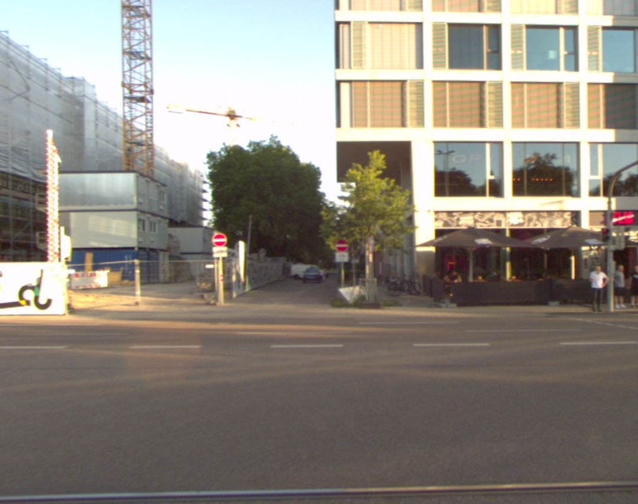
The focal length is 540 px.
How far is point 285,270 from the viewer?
215 ft

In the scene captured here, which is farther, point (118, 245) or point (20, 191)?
point (20, 191)

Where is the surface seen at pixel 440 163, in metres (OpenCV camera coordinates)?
(6.59, -4.67, 28.01)

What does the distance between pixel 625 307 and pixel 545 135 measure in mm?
11113

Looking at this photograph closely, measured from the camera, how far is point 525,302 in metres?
22.1

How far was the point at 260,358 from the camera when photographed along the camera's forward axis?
1054 cm

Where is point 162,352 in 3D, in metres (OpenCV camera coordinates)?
(-3.20, 2.13, 11.66)

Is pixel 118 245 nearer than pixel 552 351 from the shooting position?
No

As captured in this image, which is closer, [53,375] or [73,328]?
[53,375]

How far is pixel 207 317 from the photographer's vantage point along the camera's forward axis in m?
20.9

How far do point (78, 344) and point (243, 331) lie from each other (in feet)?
13.8

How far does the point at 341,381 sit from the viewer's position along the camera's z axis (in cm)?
795

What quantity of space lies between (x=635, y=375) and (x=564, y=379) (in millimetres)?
1272

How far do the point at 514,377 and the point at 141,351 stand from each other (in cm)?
792

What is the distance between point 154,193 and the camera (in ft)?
148

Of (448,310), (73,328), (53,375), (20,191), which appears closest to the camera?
(53,375)

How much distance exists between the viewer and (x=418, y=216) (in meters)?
27.9

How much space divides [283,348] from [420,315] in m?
9.27

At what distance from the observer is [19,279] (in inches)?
871

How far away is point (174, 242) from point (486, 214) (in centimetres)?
3260

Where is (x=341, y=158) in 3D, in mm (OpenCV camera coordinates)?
(1533, -5580, 32247)

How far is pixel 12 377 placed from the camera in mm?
9343

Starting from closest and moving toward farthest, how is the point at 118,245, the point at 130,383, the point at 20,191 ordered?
the point at 130,383
the point at 118,245
the point at 20,191
